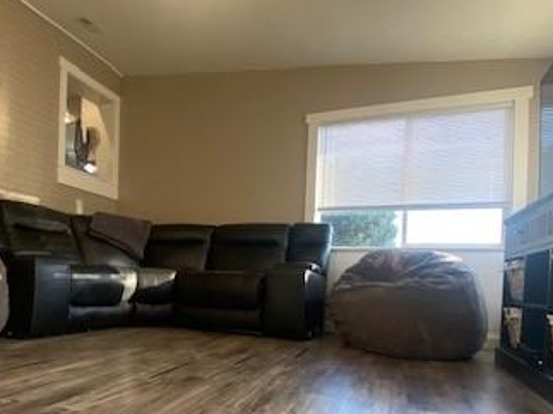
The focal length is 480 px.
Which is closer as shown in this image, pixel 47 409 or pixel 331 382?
pixel 47 409

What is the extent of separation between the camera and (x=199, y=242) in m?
4.44

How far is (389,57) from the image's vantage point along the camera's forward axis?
446cm

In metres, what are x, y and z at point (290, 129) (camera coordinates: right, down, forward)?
(0.07, -0.69, 4.70)

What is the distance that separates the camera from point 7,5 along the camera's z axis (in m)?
3.49

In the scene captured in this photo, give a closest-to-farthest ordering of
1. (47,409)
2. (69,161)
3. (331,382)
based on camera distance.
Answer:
(47,409) → (331,382) → (69,161)

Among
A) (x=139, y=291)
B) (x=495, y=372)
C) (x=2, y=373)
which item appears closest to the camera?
(x=2, y=373)

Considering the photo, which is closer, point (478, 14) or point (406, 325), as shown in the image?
point (406, 325)

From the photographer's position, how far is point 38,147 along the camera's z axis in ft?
12.3

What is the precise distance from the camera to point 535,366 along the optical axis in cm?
233

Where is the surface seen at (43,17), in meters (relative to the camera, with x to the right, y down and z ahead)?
(-1.91, -1.53, 3.86)

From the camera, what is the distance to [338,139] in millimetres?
4650

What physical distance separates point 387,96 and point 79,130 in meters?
2.81

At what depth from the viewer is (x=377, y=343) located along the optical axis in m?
3.10

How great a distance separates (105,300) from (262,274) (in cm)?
116

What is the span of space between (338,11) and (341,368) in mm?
2539

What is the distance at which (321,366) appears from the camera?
2.42 meters

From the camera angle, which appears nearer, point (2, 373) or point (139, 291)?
point (2, 373)

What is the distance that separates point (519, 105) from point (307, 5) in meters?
1.83

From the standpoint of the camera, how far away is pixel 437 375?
8.17ft

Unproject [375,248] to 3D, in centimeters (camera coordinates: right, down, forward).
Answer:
(80, 39, 436)

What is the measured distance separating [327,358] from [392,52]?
8.83 feet

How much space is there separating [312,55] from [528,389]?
3.13m
